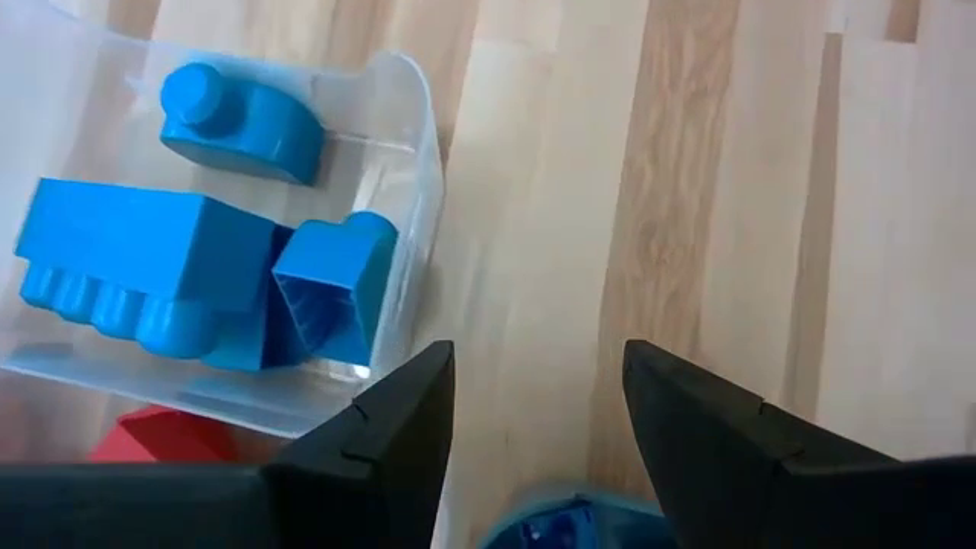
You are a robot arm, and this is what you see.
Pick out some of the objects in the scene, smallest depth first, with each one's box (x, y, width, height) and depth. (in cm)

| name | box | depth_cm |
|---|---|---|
| blue toy block | [15, 178, 261, 180] | 17.1 |
| blue toy block | [273, 212, 125, 152] | 18.1 |
| red toy block | [88, 406, 148, 58] | 19.2 |
| blue toy block | [160, 63, 165, 123] | 20.3 |
| clear plastic container | [0, 0, 444, 436] | 26.5 |

